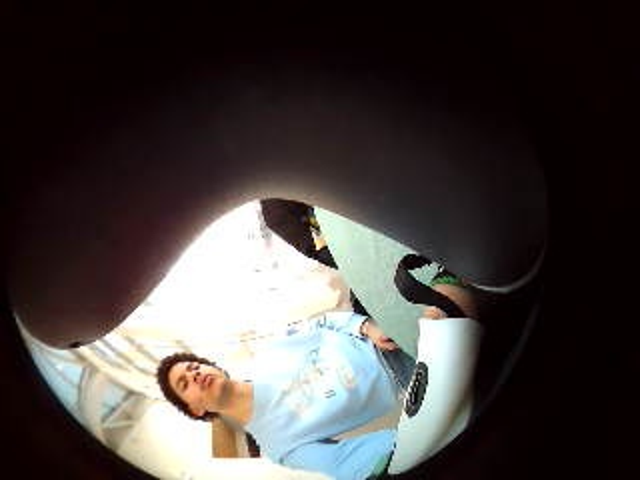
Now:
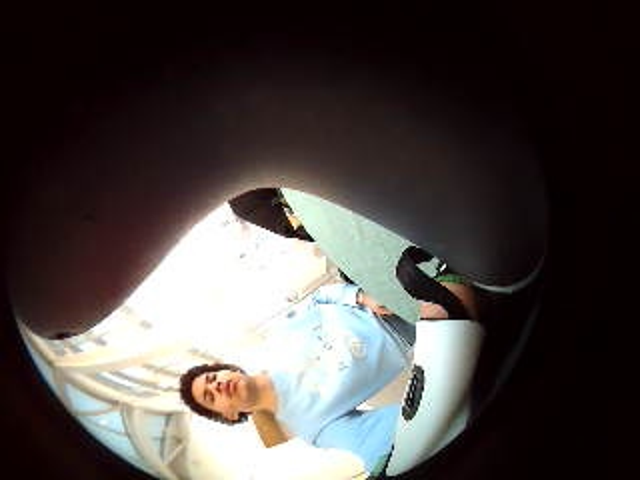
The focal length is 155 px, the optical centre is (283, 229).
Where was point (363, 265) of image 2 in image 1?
[377, 287]
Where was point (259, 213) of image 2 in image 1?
[290, 228]
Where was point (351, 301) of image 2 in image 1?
[354, 330]
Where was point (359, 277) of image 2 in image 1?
[372, 302]
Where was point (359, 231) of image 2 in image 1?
[375, 249]
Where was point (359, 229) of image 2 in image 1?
[375, 247]
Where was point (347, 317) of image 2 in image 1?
[346, 345]
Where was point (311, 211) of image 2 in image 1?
[335, 229]
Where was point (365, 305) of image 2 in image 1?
[367, 336]
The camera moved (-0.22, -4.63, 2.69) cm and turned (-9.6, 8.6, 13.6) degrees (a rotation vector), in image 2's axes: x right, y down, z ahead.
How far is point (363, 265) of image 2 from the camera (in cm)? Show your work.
In image 1: (377, 287)
Lens distortion: too large to triangulate
Depth by eye ≈ 30.0 cm
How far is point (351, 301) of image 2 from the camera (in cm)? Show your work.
In image 1: (354, 330)
Lens distortion: too large to triangulate
Depth by eye ≈ 45.9 cm
